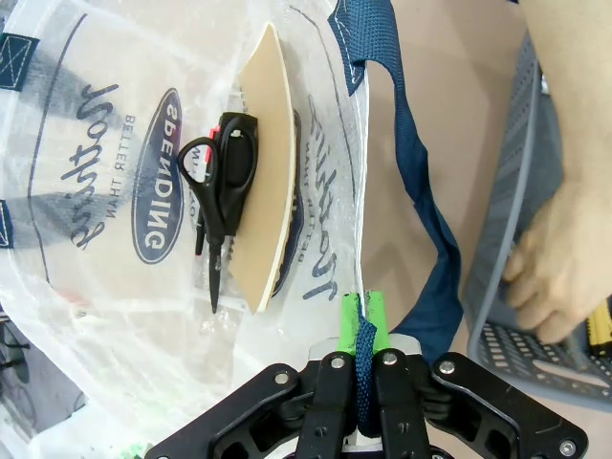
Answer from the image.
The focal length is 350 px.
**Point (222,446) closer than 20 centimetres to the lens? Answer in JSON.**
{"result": true}

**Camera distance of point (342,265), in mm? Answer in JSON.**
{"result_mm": 154}

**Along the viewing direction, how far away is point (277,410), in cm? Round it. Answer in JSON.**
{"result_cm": 9}

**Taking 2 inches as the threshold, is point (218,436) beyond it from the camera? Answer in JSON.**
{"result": true}

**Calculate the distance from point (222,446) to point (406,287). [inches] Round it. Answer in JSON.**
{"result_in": 11}

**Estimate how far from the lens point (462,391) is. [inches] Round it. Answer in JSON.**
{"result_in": 3}

